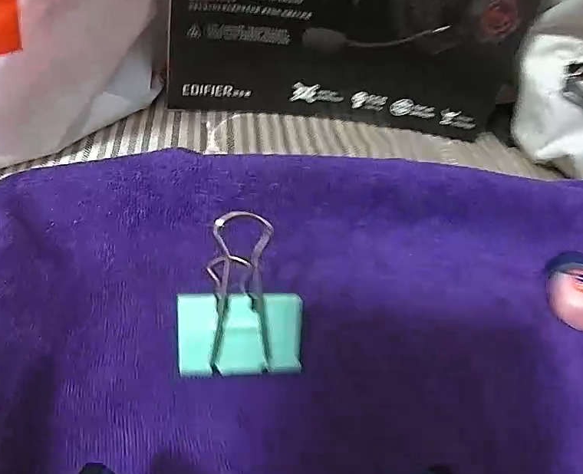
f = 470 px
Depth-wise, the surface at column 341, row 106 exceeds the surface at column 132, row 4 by 3.0in.
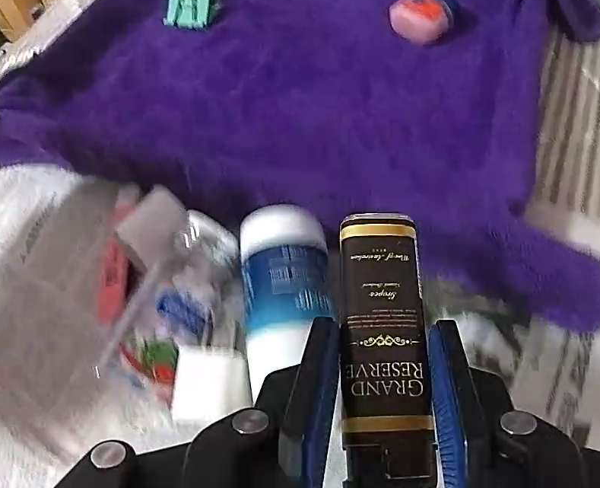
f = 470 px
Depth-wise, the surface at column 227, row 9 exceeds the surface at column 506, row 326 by 5.5in.
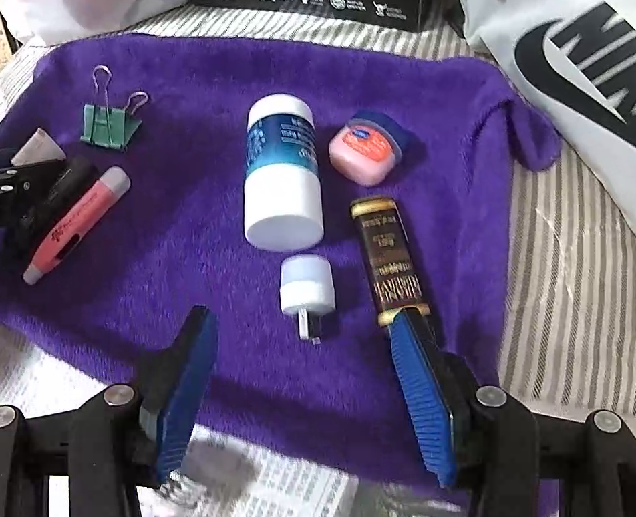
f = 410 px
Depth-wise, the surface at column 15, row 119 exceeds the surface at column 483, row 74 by 1.3in.
